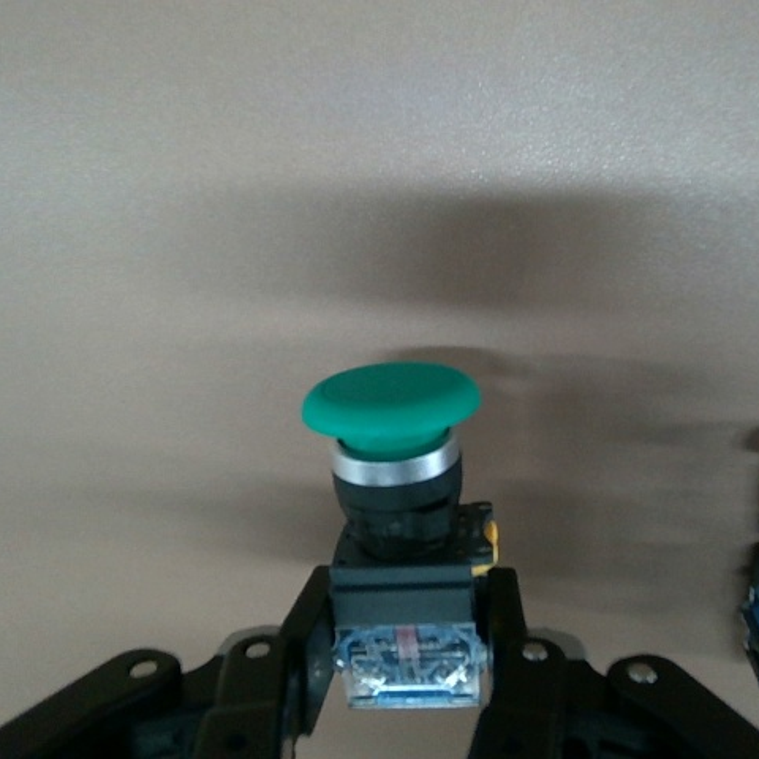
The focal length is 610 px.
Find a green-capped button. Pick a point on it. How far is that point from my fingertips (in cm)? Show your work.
Where the fingertips would meet: at (417, 604), depth ~ 16.4 cm
Green-capped button: at (392, 411), depth ~ 12.7 cm
Forward = object depth - fingertip depth = 12.7 - 16.4 = -3.7 cm
Right of the fingertips ~ -0.3 cm
Down from the fingertips ~ -5.4 cm
Straight-line distance = sqrt(forward**2 + right**2 + down**2) = sqrt((-3.7)**2 + (-0.3)**2 + (-5.4)**2) = 6.6 cm
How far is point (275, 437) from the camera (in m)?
0.195
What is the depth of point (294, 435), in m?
0.194
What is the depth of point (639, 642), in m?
0.197
